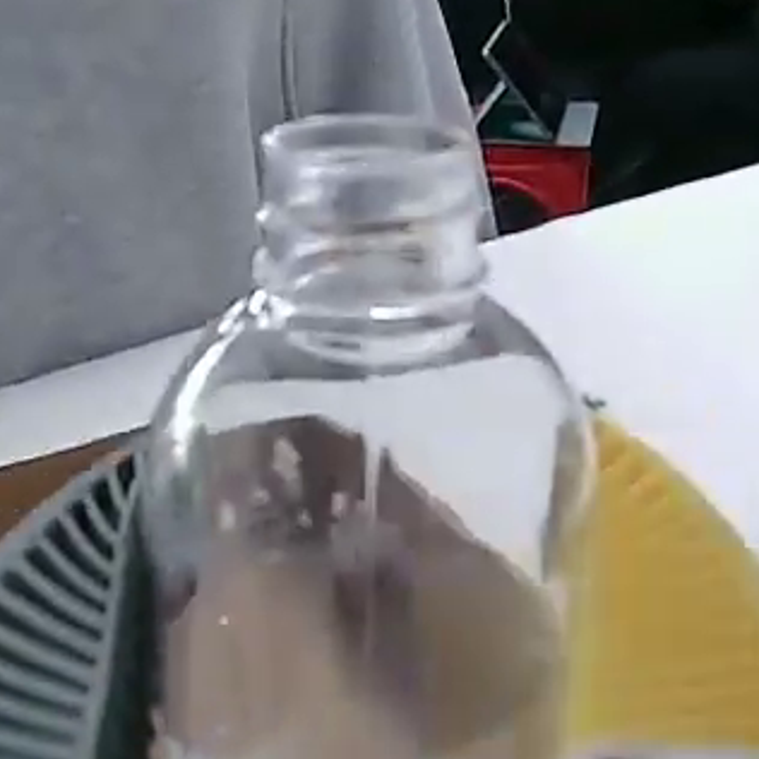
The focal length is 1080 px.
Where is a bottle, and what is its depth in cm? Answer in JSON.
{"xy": [373, 450], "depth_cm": 9.7}
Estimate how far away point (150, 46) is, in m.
0.491
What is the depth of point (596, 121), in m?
1.788
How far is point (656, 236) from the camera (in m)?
0.593
